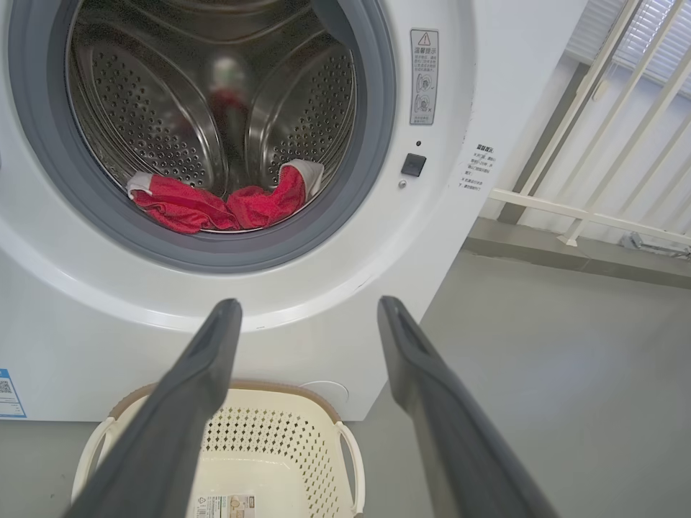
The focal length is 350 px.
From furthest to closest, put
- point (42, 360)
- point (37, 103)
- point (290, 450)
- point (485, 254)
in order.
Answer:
1. point (485, 254)
2. point (290, 450)
3. point (42, 360)
4. point (37, 103)

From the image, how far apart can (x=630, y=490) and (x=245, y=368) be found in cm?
91.4

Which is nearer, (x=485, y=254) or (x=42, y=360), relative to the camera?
(x=42, y=360)

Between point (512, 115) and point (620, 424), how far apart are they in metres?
1.05

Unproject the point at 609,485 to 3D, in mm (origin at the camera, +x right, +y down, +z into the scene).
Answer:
(583, 501, 774)

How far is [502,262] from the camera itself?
61.41 inches

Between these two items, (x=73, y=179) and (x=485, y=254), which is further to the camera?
(x=485, y=254)

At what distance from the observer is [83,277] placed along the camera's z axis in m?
0.36

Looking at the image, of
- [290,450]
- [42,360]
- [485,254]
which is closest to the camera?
[42,360]

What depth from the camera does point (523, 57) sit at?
12.80 inches

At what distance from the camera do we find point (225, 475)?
482 millimetres

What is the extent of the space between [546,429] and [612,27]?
1.30 metres

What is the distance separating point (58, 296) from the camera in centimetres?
34.2

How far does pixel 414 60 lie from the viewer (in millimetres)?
329

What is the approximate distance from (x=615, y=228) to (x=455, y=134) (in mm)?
1793

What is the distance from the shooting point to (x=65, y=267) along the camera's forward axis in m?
0.35

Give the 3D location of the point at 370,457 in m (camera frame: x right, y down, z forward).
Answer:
(0.045, 0.353, 0.609)

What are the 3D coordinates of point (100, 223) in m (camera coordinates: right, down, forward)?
(-0.257, -0.038, 0.344)

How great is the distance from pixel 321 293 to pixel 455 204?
19.1 cm

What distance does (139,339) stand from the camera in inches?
15.97

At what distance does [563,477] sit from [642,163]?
1.42m

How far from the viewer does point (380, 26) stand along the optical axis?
313mm

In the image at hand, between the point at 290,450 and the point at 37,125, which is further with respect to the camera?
the point at 290,450
